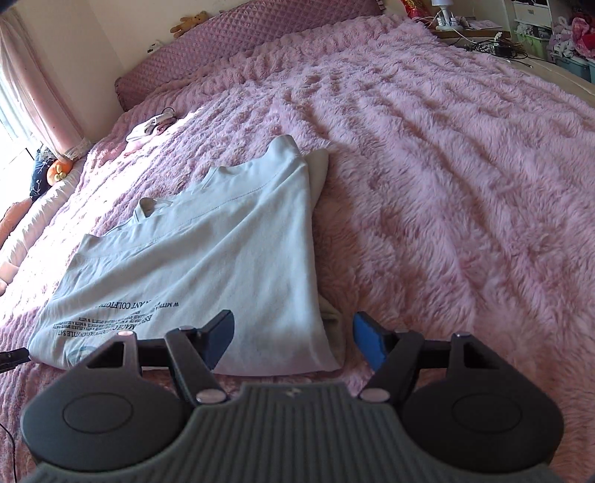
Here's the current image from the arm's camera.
**Tell me how far into the scene the surface at (145, 33) sits, measured from the camera. (in cm)**
Around 152.2 cm

**Is the surface at (362, 212) in front of the surface at (382, 25), as seen from the camera? Reply YES or NO.**
YES

**So how far away from us is the surface at (391, 472) in this picture, in cm?**
Around 3.4 cm

**Given the surface at (383, 347) and the surface at (364, 149), return the one closer to the camera.**
The surface at (383, 347)

**How far away does the surface at (494, 132) sit from the point where this was shot, in cm?**
Around 23.3 cm

**Kindly provide the distance between the surface at (382, 25) and the surface at (391, 472). (in cm)**
Around 150.6 cm

